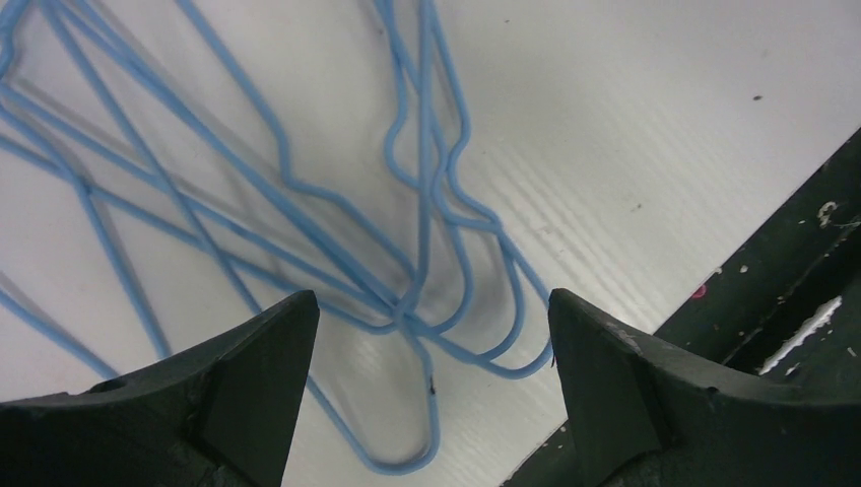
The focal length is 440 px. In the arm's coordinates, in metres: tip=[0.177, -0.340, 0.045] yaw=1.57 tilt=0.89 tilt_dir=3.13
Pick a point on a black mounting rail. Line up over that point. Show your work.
Black mounting rail: at (792, 294)
Where the gripper would land: (431, 289)
Gap right in the image ≈ 0.161 m
Gap up in the image ≈ -0.005 m
Image right, in the arm's axes = (cos(yaw), sin(yaw)) = (cos(1.57), sin(1.57)) = (0.001, 1.000)
Image up, in the arm's axes = (-sin(yaw), cos(yaw)) = (-1.000, 0.001)
Move = gap right × image right + gap up × image up = 0.161 × (0.001, 1.000) + (-0.005) × (-1.000, 0.001) = (0.005, 0.161) m
Target = tip + move = (0.177, -0.340) + (0.005, 0.161) = (0.182, -0.179) m
Length of the move = √(0.005² + 0.161²) = 0.161 m
Lined up before the move (within 0.02 m)? 0.161 ≥ 0.02, so no
